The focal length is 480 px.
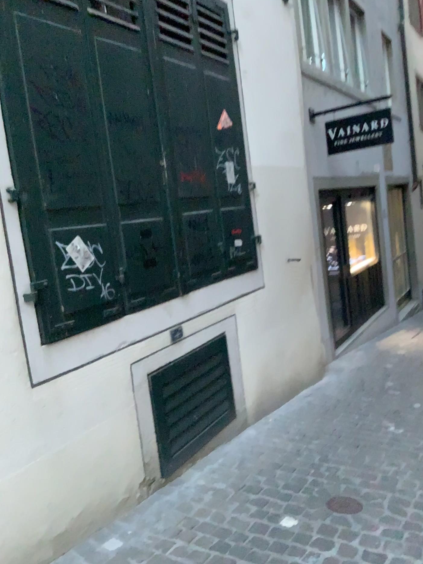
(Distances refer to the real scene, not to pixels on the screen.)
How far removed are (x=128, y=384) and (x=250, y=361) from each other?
1.39 metres

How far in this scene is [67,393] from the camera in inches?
88.9

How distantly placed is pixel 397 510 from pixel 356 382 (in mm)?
2363

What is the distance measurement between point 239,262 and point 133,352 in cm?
132

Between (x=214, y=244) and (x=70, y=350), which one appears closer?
(x=70, y=350)

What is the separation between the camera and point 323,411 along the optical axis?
403 centimetres

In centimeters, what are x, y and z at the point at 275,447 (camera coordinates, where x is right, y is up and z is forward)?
(44, -113, 331)

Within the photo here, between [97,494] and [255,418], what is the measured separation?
1.69m

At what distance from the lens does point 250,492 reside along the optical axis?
2711mm

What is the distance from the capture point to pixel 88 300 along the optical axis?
93.5 inches

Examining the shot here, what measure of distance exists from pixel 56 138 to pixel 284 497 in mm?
2189

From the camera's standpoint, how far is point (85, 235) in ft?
7.77

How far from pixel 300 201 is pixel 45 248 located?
3050 millimetres

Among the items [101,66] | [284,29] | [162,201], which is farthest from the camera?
[284,29]

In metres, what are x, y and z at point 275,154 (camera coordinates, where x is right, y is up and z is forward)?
(0.56, 1.12, 4.21)

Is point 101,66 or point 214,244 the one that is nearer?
point 101,66

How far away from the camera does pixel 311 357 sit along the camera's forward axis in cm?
486

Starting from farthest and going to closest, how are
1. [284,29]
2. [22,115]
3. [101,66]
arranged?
1. [284,29]
2. [101,66]
3. [22,115]

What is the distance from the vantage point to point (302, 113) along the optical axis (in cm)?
478

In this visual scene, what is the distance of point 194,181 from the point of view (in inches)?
126

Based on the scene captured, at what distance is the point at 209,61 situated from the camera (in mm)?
3405

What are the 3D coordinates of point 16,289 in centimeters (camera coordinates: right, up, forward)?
(-83, -3, 204)

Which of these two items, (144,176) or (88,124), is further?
(144,176)
